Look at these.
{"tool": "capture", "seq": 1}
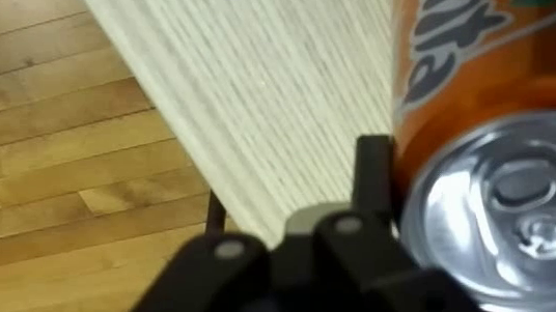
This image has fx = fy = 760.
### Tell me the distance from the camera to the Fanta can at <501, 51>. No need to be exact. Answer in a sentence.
Seen from the camera, the Fanta can at <501, 51> lies at a depth of 5 inches.

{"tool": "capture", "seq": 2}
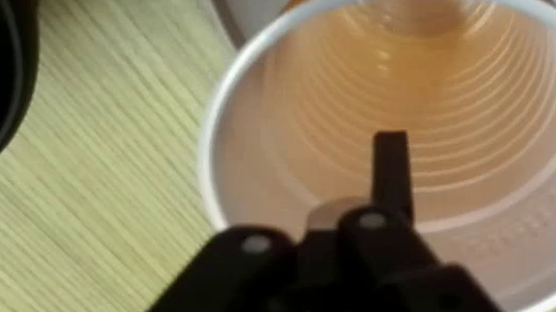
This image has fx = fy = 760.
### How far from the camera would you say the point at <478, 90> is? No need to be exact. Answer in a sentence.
From the viewpoint of this photo, the point at <478, 90> is 9 inches away.

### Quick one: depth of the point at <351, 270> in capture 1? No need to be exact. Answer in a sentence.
The range from the camera to the point at <351, 270> in capture 1 is 4 inches.

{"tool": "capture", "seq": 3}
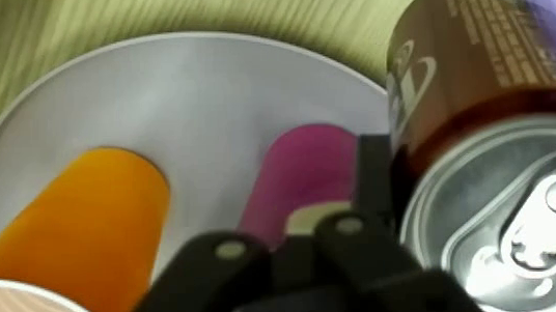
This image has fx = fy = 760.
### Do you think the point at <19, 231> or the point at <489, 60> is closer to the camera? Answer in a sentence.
When the point at <19, 231> and the point at <489, 60> are compared by distance to the camera, the closer is the point at <489, 60>.

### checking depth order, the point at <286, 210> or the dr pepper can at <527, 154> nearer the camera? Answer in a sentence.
In the depth comparison of the point at <286, 210> and the dr pepper can at <527, 154>, the closer one is the dr pepper can at <527, 154>.

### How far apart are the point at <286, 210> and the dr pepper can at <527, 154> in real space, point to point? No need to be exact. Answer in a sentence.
The actual distance between the point at <286, 210> and the dr pepper can at <527, 154> is close to 7 inches.

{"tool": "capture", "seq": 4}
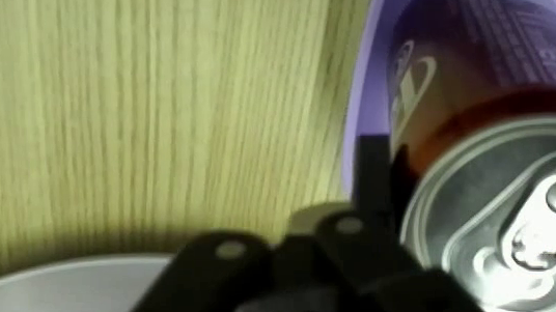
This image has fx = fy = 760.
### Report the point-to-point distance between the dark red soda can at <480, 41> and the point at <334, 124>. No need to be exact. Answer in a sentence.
The estimated distance from the point at <334, 124> to the dark red soda can at <480, 41> is 4 inches.

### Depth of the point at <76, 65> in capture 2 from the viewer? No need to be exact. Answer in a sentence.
From where the picture was taken, the point at <76, 65> in capture 2 is about 11 inches away.

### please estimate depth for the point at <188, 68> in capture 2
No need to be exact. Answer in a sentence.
The depth of the point at <188, 68> in capture 2 is 11 inches.

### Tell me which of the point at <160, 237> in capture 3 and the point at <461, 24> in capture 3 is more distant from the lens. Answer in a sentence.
Of the point at <160, 237> in capture 3 and the point at <461, 24> in capture 3, the one farther from the camera is the point at <160, 237> in capture 3.

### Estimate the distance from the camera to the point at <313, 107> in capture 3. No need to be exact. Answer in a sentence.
The distance between the lens and the point at <313, 107> in capture 3 is 15 inches.

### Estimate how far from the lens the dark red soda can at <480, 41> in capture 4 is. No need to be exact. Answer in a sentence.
Looking through the camera, the dark red soda can at <480, 41> in capture 4 is about 7 inches away.

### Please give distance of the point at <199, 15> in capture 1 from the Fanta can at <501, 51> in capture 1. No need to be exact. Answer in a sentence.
The distance separating the point at <199, 15> in capture 1 and the Fanta can at <501, 51> in capture 1 is roughly 5 inches.

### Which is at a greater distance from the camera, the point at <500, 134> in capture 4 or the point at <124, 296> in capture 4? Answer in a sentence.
Seen from the camera, of the point at <500, 134> in capture 4 and the point at <124, 296> in capture 4 the further one is the point at <124, 296> in capture 4.

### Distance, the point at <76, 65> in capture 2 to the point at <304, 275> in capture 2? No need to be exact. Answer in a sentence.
In the real scene, the point at <76, 65> in capture 2 and the point at <304, 275> in capture 2 are separated by 8 inches, point to point.

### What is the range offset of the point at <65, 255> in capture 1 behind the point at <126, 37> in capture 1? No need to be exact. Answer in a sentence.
Relative to the point at <126, 37> in capture 1, the point at <65, 255> in capture 1 is further back by 46 inches.

